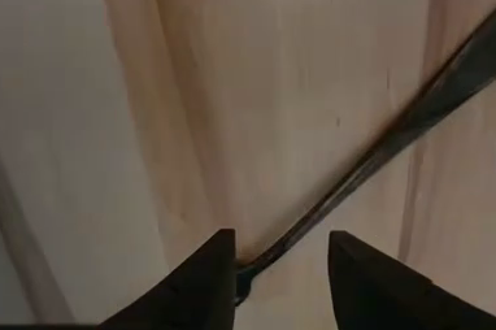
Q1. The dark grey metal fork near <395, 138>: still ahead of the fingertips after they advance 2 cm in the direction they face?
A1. yep

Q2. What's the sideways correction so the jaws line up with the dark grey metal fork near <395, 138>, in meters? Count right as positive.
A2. +0.038

